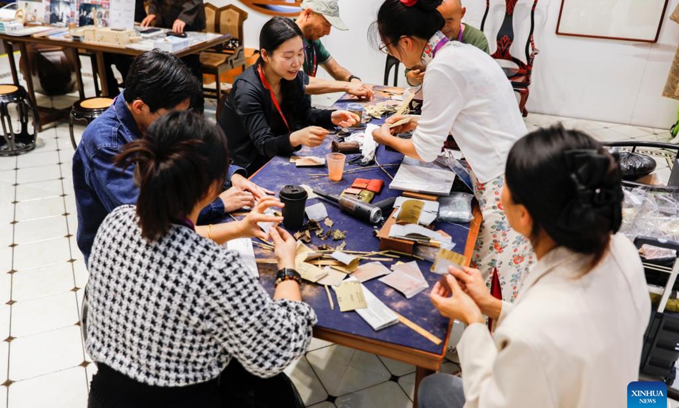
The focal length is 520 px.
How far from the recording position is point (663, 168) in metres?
4.86

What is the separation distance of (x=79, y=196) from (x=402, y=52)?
4.73ft

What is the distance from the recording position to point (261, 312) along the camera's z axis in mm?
1289

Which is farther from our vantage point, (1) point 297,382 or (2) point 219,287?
(1) point 297,382

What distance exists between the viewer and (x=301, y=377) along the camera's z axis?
2457 millimetres

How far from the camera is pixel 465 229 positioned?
2018 mm

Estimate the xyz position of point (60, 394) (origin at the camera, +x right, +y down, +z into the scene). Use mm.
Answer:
(-1262, 858, 2338)

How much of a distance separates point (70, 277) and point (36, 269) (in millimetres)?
239

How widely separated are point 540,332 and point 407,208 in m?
0.87

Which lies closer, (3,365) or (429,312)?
(429,312)

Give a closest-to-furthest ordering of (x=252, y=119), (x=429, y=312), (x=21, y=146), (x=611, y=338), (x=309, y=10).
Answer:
1. (x=611, y=338)
2. (x=429, y=312)
3. (x=252, y=119)
4. (x=309, y=10)
5. (x=21, y=146)

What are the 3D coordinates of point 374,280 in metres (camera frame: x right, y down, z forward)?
(0.12, 0.25, 1.70)

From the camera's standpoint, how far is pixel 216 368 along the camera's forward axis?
1.38 metres

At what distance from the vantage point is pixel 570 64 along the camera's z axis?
230 inches

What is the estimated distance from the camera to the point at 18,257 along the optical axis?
323 centimetres

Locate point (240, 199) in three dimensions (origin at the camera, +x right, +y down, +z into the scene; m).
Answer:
(-0.40, -0.02, 2.08)

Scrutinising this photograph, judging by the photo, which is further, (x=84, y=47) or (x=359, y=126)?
(x=84, y=47)

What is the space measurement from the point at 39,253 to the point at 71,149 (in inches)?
71.2

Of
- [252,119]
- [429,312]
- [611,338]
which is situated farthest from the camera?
[252,119]

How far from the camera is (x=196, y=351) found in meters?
1.32

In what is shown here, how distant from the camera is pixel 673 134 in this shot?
5578 mm

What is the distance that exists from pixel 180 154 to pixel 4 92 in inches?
164

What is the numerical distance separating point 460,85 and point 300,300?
1.05 metres
